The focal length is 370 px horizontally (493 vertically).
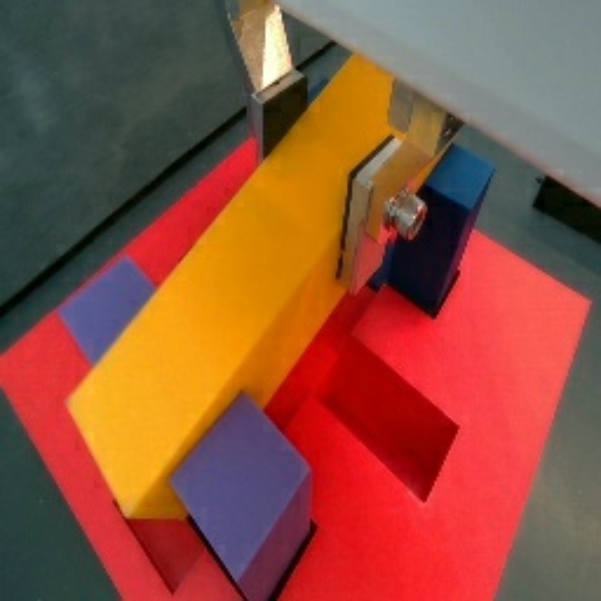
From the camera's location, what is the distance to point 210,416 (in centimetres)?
11.1

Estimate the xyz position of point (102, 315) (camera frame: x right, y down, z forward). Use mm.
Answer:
(-71, 4, 135)

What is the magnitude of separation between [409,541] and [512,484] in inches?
1.98

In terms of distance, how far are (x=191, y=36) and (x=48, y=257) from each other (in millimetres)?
204

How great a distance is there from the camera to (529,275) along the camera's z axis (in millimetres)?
211

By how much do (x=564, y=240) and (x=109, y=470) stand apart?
0.342m

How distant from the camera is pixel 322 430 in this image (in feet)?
0.559

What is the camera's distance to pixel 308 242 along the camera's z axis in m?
0.121

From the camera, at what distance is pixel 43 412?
177 mm

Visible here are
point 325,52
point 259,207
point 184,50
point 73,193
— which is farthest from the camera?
point 325,52

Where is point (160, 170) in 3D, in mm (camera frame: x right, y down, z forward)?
(-123, -92, 339)

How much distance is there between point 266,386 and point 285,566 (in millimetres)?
54

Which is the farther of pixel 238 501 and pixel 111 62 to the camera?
pixel 111 62

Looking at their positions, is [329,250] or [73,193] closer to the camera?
[329,250]

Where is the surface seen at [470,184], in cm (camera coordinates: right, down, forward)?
(7.8, -3.9, 16.1)

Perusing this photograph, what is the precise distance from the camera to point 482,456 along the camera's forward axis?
16.3 cm

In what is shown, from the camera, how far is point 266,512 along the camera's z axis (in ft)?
0.332

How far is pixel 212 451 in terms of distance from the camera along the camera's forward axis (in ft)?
0.355

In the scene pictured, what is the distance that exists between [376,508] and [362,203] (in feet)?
0.326

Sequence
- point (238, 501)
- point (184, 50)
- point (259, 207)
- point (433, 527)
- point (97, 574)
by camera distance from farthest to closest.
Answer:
point (184, 50)
point (97, 574)
point (433, 527)
point (259, 207)
point (238, 501)

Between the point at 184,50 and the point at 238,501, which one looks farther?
the point at 184,50

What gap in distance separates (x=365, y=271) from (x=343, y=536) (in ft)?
0.269

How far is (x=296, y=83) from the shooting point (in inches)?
5.17
